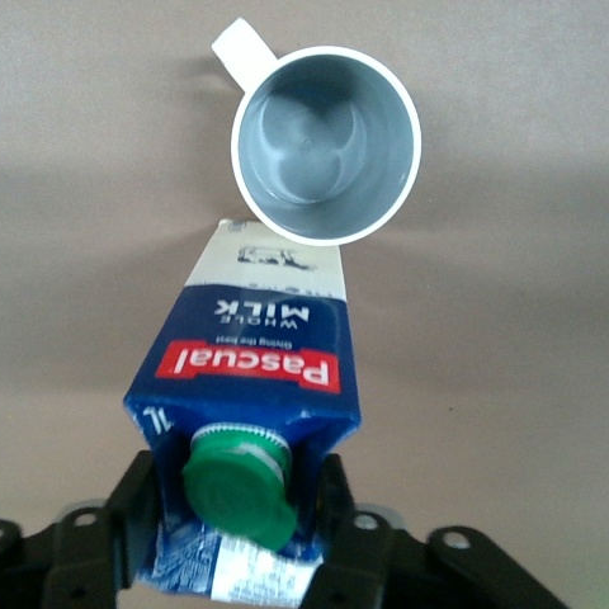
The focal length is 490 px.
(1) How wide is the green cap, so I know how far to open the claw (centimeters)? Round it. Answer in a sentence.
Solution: The real width of the green cap is roughly 3 centimeters.
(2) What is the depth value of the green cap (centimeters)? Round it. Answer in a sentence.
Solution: The picture puts the green cap at a depth of 13 centimeters.
